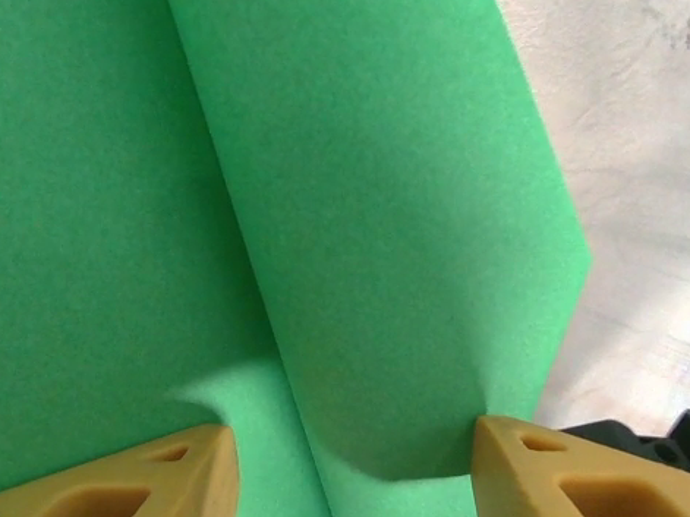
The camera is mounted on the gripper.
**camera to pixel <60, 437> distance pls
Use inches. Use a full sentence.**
Pixel <60, 437> lies at roughly 2.9 inches from the camera.

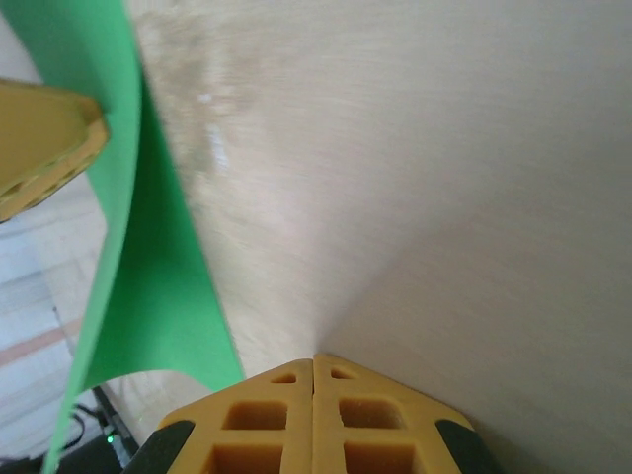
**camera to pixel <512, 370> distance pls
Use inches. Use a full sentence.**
Pixel <512, 370> lies at roughly 2.2 inches from the camera.

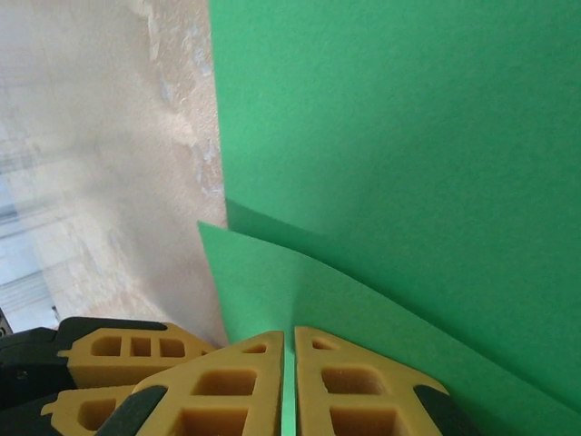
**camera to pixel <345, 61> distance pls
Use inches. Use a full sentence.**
Pixel <345, 61> lies at roughly 2.6 inches from the camera.

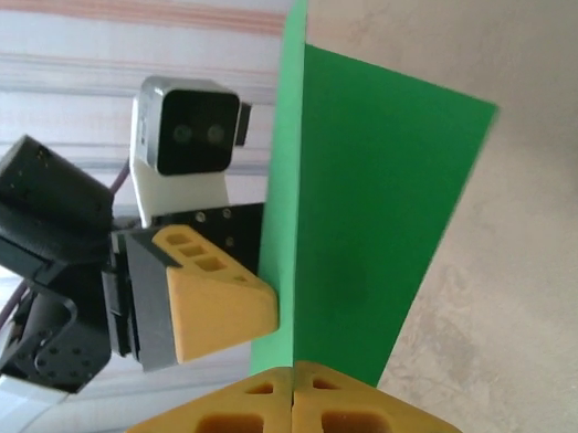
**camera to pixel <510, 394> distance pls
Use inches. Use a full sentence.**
Pixel <510, 394> lies at roughly 10.5 inches from the camera.

